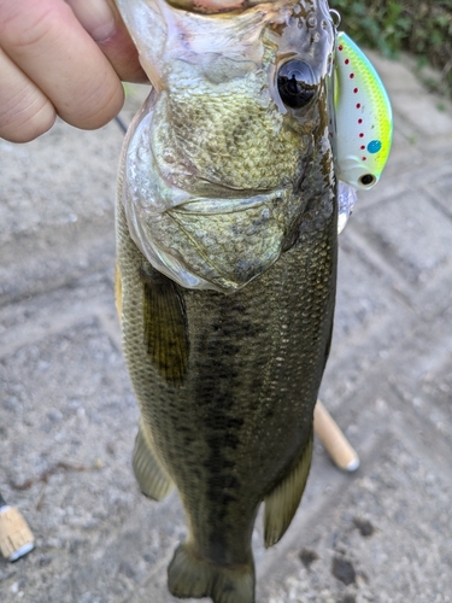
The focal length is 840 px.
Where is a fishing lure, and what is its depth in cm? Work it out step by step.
Pixel: (359, 117)
Edges: (346, 34), (365, 189)
Size in the image = sqrt((365 - 346)^2 + (189 - 34)^2) = 156 px
Real size: about 5.6 cm
Depth = focal length * real size / size in the image = 840 * 5.6 / 156 = 30.2 cm
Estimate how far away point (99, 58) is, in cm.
27.0
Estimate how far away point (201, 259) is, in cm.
30.7
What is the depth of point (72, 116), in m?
0.28
